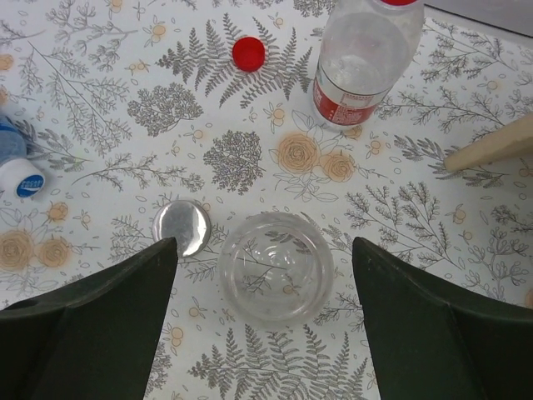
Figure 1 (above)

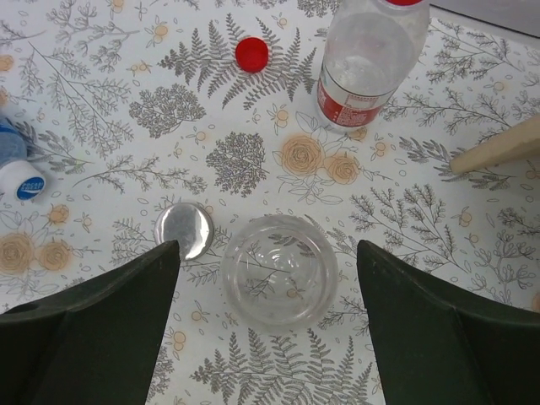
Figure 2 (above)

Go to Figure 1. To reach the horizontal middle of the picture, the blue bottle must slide right.
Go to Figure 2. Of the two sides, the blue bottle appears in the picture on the left.
